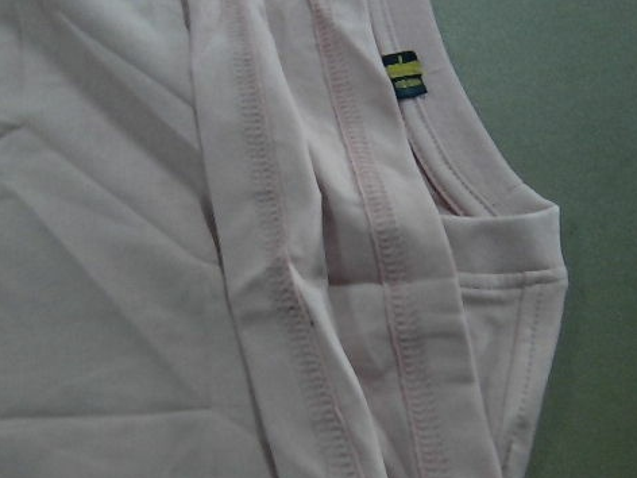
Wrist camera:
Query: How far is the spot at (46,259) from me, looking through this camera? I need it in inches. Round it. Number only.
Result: 7
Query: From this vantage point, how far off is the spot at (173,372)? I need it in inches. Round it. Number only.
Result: 7
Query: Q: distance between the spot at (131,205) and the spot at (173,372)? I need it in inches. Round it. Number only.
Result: 2
